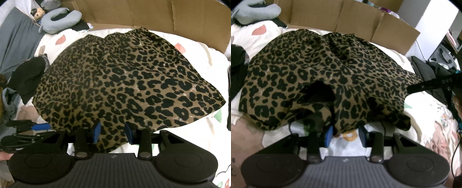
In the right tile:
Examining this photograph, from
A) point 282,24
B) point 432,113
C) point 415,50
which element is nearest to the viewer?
point 432,113

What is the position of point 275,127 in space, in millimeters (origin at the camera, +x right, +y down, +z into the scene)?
(-109, 40, 136)

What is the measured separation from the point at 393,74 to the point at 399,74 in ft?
0.093

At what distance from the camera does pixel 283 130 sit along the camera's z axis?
0.480ft

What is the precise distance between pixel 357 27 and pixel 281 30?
393 mm

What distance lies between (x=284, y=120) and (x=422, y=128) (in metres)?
0.326

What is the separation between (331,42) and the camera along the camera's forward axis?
0.983ft

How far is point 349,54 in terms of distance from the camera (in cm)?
26.5

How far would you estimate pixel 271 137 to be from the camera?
5.24 inches

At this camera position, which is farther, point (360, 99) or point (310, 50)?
point (310, 50)

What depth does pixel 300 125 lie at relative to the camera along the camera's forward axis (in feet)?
0.521

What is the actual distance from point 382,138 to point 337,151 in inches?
3.75

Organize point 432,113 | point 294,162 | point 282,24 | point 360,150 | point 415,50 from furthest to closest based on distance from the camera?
point 415,50
point 282,24
point 432,113
point 360,150
point 294,162

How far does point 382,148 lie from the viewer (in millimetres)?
69

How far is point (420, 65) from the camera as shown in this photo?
1.538ft

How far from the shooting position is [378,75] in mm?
264

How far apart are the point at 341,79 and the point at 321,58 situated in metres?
0.080

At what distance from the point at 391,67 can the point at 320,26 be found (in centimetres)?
45.4

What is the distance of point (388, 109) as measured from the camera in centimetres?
17.6

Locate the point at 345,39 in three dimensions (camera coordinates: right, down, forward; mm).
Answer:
(0, -220, 326)

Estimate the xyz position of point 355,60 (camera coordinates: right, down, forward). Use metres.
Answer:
(0.024, -0.105, 0.256)

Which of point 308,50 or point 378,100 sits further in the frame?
point 308,50

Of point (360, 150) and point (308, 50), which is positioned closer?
point (360, 150)
